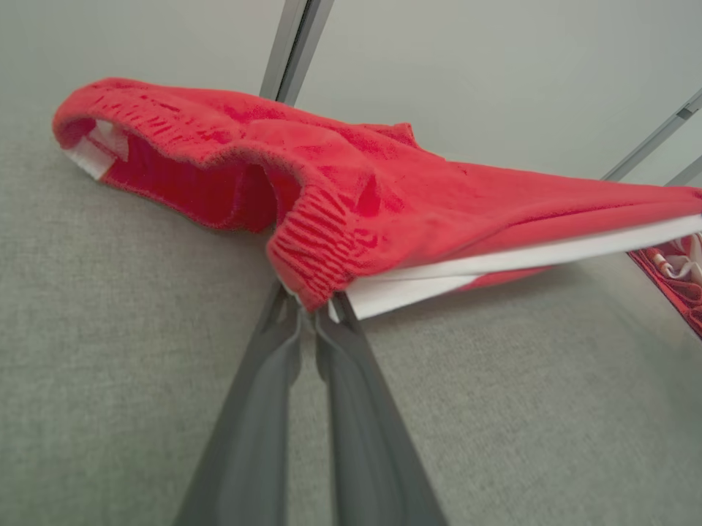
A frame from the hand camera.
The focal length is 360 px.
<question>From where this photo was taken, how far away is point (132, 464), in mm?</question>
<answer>Roughly 101 mm.</answer>
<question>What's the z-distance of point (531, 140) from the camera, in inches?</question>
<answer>Roughly 34.0 in.</answer>
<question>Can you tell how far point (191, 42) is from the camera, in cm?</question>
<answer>Roughly 43.2 cm.</answer>
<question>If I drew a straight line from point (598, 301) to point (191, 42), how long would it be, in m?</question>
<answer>Roughly 0.524 m.</answer>
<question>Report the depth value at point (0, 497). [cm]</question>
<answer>Roughly 8.3 cm.</answer>
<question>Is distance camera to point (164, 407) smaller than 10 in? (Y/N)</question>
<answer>Y.</answer>
